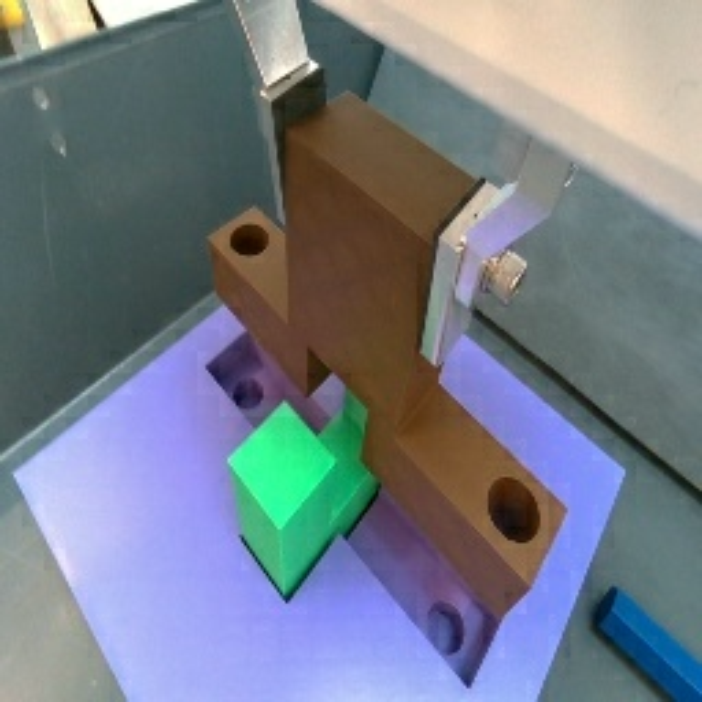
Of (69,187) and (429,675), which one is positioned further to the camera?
(69,187)

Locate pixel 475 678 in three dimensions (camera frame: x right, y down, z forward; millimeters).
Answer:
(57, 105, 181)

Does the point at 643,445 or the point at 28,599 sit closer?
the point at 28,599

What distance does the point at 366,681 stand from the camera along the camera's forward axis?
0.582 feet

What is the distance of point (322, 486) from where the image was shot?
166 mm

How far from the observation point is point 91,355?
0.298 m

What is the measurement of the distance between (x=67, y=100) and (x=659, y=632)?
0.402 metres

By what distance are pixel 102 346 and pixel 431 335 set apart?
0.265 metres

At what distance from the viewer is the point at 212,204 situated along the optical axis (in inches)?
13.14

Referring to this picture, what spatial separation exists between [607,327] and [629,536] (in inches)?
4.38

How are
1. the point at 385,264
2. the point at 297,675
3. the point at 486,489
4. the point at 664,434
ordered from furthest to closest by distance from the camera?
the point at 664,434
the point at 297,675
the point at 486,489
the point at 385,264

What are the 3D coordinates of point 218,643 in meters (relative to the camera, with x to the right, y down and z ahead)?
(-0.053, 0.093, 0.180)

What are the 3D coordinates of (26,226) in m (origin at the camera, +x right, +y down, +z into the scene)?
(-0.187, -0.055, 0.250)

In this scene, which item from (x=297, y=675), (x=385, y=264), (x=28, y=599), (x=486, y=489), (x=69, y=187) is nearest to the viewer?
(x=385, y=264)

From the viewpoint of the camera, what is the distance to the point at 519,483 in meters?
0.158

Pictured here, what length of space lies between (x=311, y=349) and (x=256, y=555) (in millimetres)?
76

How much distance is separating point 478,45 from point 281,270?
0.141 meters

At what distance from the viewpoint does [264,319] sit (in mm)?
198

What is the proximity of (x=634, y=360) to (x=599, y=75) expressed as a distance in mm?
303

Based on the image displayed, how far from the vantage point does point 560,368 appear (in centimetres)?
33.0

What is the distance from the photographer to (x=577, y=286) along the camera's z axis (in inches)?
12.81

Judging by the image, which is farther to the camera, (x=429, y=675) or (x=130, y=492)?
(x=130, y=492)

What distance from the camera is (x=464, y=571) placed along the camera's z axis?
0.162 m
